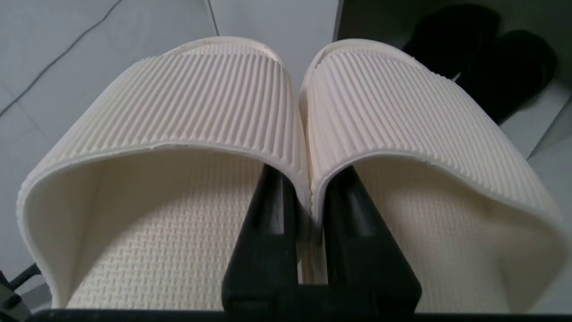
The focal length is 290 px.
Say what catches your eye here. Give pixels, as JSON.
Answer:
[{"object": "white slippers", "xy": [214, 116]}]

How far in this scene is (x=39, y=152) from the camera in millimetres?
823

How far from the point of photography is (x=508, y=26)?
38.6 centimetres

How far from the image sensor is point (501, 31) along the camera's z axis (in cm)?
39.2

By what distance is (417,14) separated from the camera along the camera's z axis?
1.446ft

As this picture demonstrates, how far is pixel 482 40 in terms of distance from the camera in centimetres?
40.1

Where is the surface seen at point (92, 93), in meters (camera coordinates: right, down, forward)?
(-0.600, -0.210, 0.910)

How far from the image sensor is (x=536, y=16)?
36.6 cm

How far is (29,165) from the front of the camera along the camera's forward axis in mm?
807

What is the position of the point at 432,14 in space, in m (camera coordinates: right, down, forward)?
(0.219, -0.215, 0.427)

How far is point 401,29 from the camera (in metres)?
0.465
